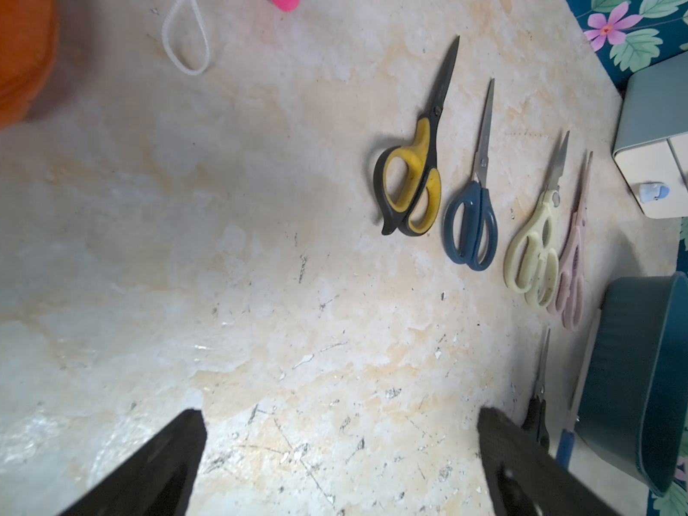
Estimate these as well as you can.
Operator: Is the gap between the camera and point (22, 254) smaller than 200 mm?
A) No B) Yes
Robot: B
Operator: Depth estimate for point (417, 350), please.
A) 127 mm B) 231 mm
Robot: B
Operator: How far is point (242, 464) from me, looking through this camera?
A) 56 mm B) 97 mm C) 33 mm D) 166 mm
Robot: D
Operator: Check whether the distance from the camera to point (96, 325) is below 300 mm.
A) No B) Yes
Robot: B
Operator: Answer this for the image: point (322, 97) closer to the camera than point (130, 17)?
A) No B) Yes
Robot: A
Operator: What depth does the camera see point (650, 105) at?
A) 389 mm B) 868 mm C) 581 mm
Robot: A
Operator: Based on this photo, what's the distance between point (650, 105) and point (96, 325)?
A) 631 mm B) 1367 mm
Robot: A
